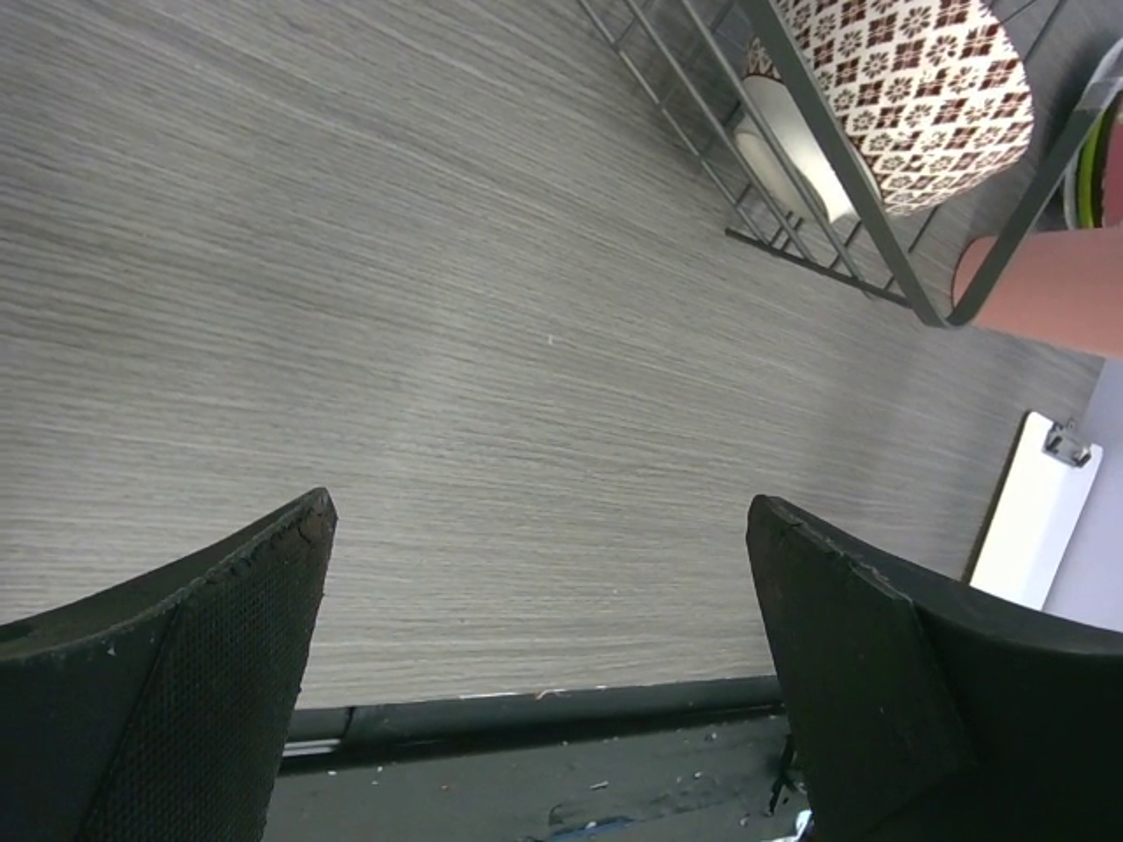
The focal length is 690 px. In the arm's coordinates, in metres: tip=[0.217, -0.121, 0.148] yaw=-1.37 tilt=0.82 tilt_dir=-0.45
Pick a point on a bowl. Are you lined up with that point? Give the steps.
Bowl: pixel (913, 88)
Going straight down, the gripper lands at: (351, 396)
Offset right in the picture ≈ 0.153 m
Offset up in the picture ≈ 0.106 m
Picture right, in the arm's axes = (cos(yaw), sin(yaw)) = (cos(-1.37), sin(-1.37)) = (0.199, -0.980)
Picture up, in the arm's axes = (-sin(yaw), cos(yaw)) = (0.980, 0.199)
Move = offset right × picture right + offset up × picture up = 0.153 × (0.199, -0.980) + 0.106 × (0.980, 0.199) = (0.134, -0.129) m
Goal = tip + move = (0.217, -0.121) + (0.134, -0.129) = (0.351, -0.250) m
Distance to move = √(0.134² + (-0.129)²) = 0.186 m
Lined up (within 0.02 m)? 0.186 ≥ 0.02, so no
